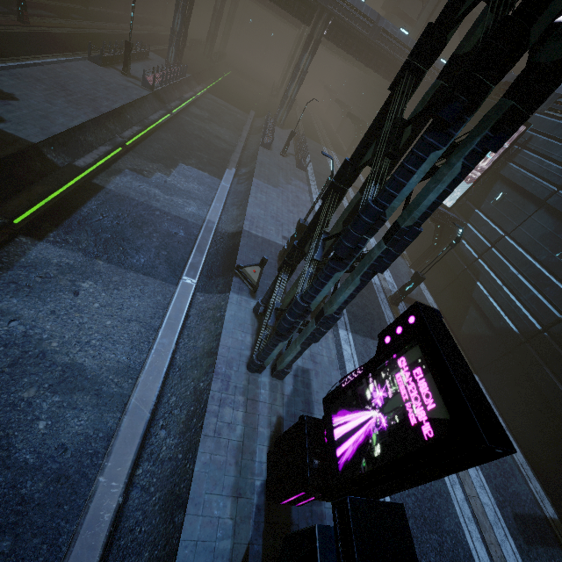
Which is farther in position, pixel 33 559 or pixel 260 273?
pixel 260 273

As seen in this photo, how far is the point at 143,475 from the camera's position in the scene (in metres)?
7.18

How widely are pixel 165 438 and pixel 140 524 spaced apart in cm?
184

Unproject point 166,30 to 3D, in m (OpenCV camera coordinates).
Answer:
(-19.94, -43.63, 48.91)

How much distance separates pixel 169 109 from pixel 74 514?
89.8 ft

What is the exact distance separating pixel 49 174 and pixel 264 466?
15336 millimetres

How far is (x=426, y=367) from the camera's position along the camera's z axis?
14.4 ft

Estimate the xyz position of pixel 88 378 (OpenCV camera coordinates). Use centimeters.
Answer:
(-563, 286, 821)

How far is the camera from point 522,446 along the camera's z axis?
43.0 feet

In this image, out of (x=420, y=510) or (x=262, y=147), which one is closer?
(x=420, y=510)

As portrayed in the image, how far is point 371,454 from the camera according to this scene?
4.77m

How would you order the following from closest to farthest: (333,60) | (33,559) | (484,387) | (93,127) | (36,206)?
1. (33,559)
2. (36,206)
3. (484,387)
4. (93,127)
5. (333,60)

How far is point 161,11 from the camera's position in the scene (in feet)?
184

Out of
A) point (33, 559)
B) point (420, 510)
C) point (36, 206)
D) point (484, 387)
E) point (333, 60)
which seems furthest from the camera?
point (333, 60)

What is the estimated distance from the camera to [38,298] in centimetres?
916

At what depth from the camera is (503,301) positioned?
15.8 meters

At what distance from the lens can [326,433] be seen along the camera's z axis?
19.5 feet

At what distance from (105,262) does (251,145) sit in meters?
22.4

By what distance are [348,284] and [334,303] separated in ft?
2.15

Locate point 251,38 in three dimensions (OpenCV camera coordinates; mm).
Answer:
(-7793, -64319, 74438)

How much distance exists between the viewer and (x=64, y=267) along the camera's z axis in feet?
33.9

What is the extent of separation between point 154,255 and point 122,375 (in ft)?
19.1
